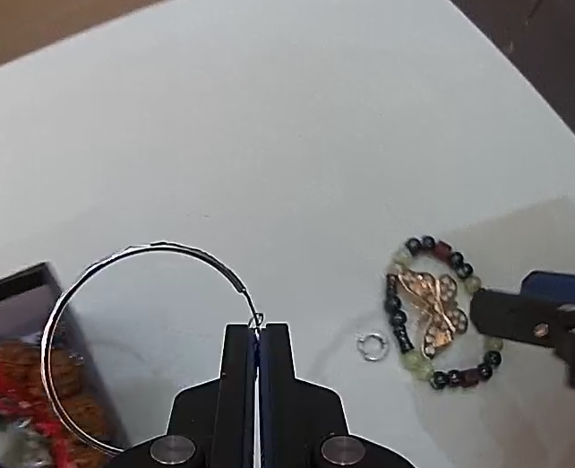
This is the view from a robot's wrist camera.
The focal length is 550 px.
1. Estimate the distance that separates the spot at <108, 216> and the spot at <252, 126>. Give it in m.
0.082 meters
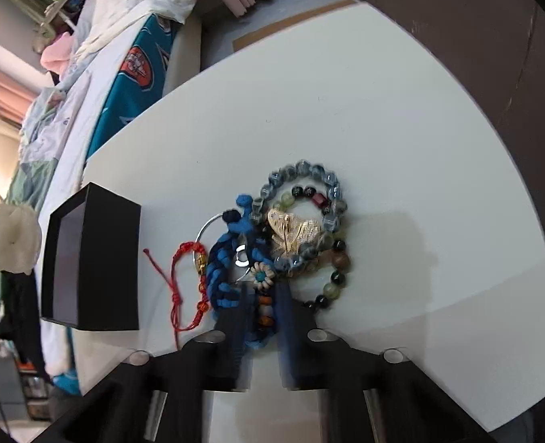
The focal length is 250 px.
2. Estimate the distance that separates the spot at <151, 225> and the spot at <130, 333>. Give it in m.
0.096 meters
